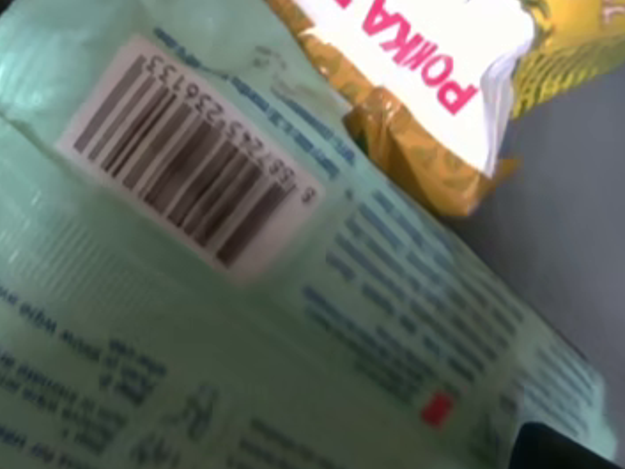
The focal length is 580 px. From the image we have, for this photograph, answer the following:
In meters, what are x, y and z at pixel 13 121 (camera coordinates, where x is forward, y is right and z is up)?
(0.059, -0.032, 0.012)

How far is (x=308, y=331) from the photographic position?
0.075m

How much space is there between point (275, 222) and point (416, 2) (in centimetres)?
3.4

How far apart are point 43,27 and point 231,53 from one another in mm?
21

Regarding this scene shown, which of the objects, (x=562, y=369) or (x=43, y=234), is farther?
(x=562, y=369)

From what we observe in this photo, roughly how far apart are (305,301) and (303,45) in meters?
0.033

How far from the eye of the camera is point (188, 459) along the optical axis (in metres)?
0.069

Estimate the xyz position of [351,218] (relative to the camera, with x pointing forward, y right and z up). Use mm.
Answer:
(74, 5, 2)

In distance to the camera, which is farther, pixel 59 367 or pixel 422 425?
pixel 422 425

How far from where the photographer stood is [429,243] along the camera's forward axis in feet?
0.269

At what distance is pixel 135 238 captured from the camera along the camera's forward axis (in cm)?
6.3

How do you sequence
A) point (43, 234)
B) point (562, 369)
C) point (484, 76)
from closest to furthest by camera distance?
1. point (43, 234)
2. point (484, 76)
3. point (562, 369)

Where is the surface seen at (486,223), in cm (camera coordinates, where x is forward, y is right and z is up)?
(12.2, 3.4, 0.2)

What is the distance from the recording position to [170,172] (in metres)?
0.064

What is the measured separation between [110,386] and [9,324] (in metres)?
0.014

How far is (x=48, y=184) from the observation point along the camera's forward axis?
5.9 cm

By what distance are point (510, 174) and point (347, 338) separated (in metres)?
0.060

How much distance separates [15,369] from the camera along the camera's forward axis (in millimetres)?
58

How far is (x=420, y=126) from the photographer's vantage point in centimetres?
7.8

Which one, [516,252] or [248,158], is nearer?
[248,158]

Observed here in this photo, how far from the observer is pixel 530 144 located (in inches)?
4.72

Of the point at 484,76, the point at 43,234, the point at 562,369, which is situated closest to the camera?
the point at 43,234
